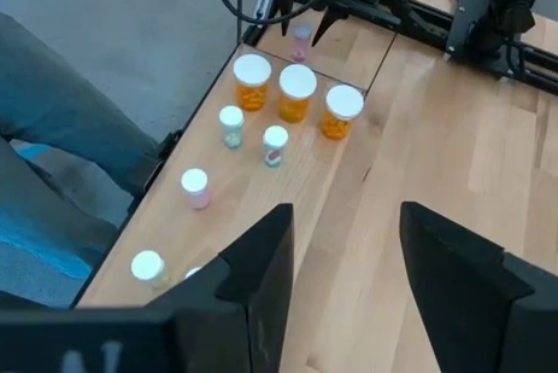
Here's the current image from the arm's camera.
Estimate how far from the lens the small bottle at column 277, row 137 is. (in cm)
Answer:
44.3 centimetres
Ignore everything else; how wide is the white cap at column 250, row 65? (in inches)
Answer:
1.7 inches
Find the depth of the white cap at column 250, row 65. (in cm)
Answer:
47.7 centimetres
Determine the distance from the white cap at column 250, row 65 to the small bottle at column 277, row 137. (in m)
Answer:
0.102 metres
